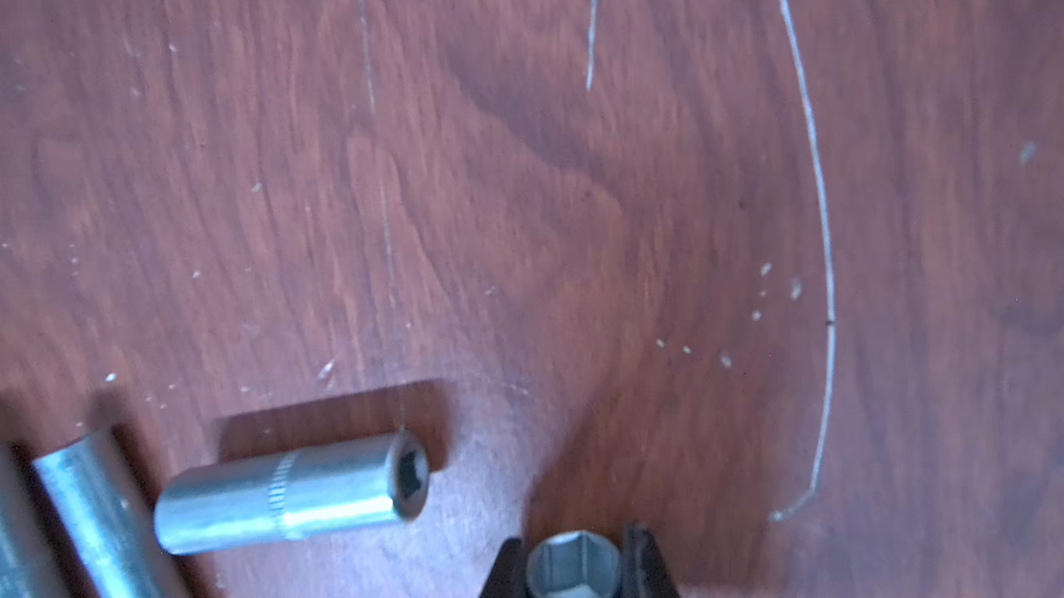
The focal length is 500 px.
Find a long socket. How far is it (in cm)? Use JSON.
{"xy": [352, 483], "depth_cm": 8.5}
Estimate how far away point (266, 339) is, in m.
0.095
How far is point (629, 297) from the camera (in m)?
0.085
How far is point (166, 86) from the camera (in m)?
0.088
